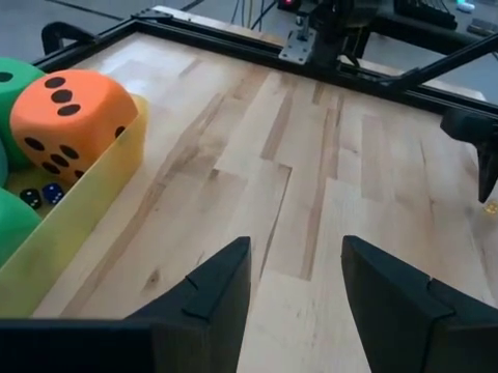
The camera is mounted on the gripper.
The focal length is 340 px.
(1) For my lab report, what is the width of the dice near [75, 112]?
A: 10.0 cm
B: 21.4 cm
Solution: A
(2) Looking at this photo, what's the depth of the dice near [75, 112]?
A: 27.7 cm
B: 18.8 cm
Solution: A
